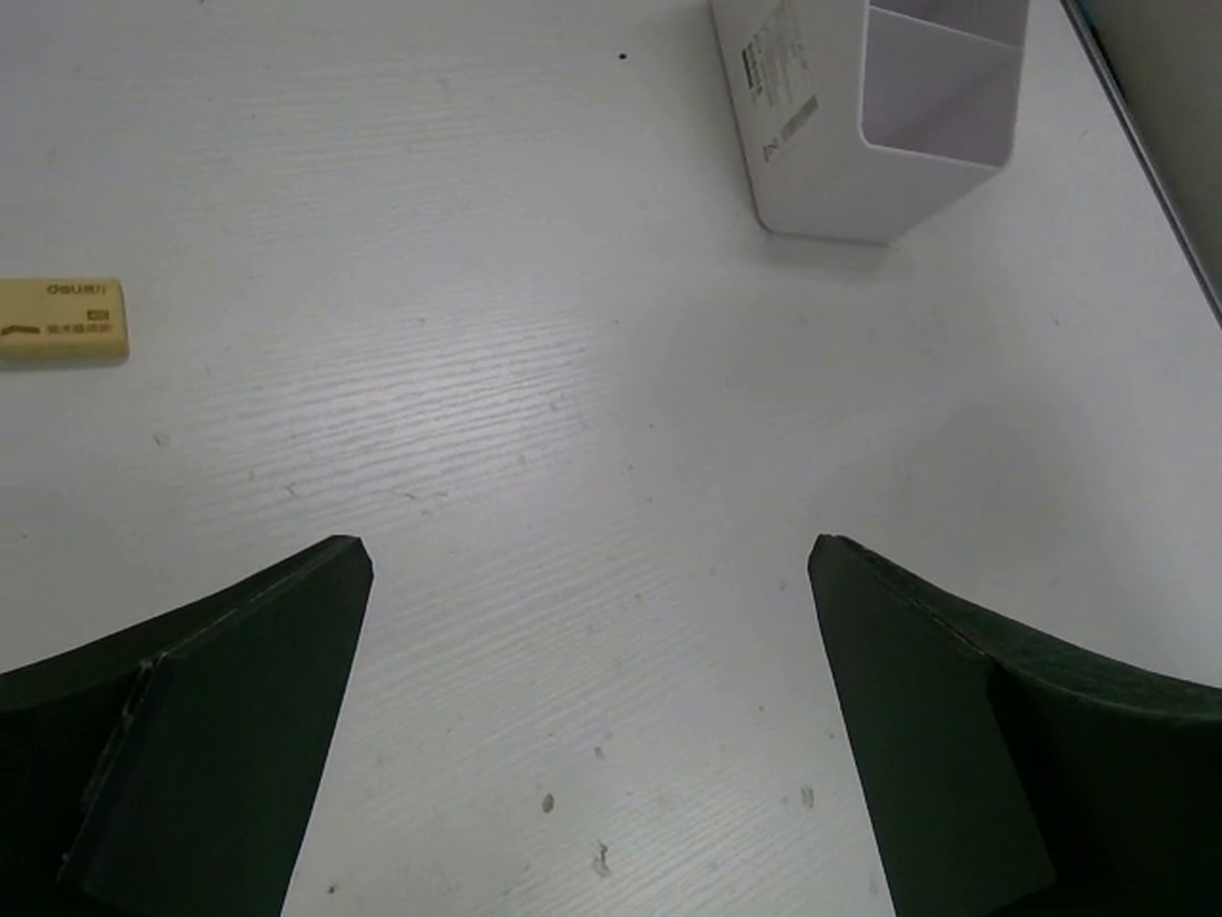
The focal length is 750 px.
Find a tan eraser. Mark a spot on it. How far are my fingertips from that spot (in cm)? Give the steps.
Where the fingertips would meet: at (586, 550), depth ≈ 14.9 cm
Tan eraser: at (62, 318), depth ≈ 22.0 cm
Ahead = object depth - fingertip depth = 22.0 - 14.9 = 7.1 cm
Right of the fingertips ≈ -15.9 cm
Down from the fingertips ≈ -6.1 cm
Straight-line distance = √(ahead² + right² + down²) = √(7.1² + (-15.9)² + (-6.1)²) = 18.5 cm
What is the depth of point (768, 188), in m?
0.353
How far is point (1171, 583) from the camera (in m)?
0.428
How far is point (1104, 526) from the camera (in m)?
0.416
